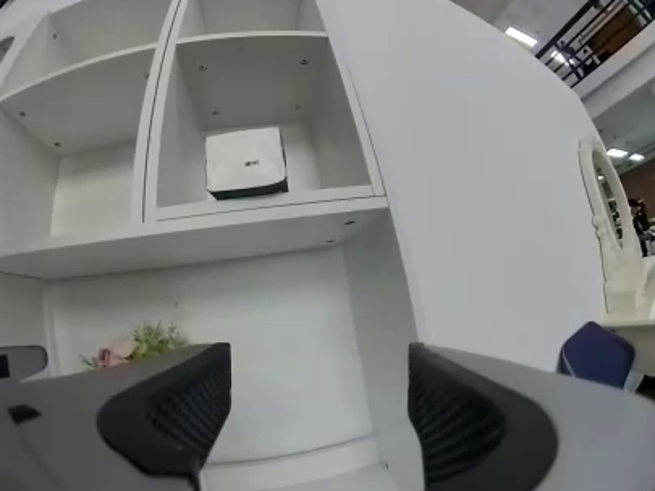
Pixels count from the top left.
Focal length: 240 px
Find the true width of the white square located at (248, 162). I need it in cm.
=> 8.7 cm
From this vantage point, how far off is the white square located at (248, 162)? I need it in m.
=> 0.252 m
